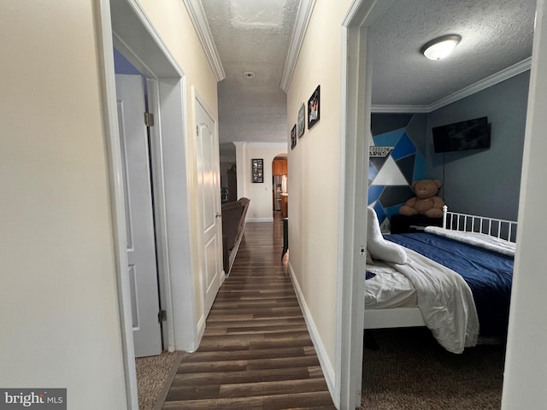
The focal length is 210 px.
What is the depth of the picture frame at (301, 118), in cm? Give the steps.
Opposite edges: (301, 105), (301, 137)
Physical size ≈ 30.6 cm
Apparent size = 137 − 105 = 32 px
Depth = focal length × physical size ÷ apparent size = 210 × 30.6 ÷ 32 = 200.8 cm
